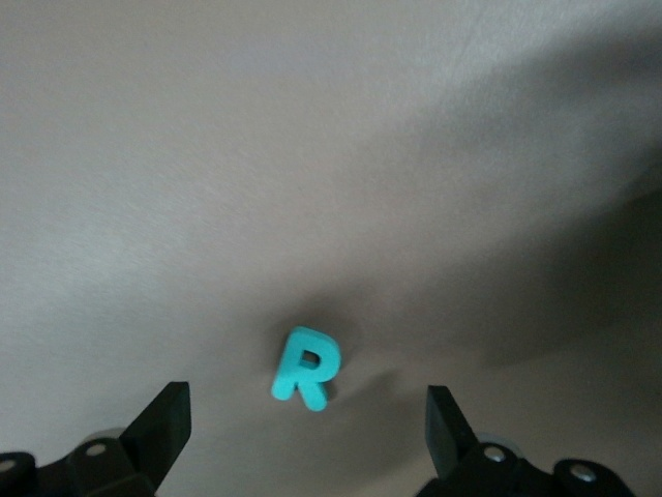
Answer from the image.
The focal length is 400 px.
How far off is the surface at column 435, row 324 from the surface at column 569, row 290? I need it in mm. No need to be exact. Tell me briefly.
Approximately 60 millimeters.
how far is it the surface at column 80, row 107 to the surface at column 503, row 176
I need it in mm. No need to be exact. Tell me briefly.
Around 183 millimeters, point to point.
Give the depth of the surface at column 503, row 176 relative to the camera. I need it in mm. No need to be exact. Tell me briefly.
It's 168 millimeters away.
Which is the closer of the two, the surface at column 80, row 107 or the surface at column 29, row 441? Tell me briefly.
The surface at column 80, row 107, by the look of it.
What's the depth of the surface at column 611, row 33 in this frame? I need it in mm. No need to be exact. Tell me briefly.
It's 158 millimeters away.
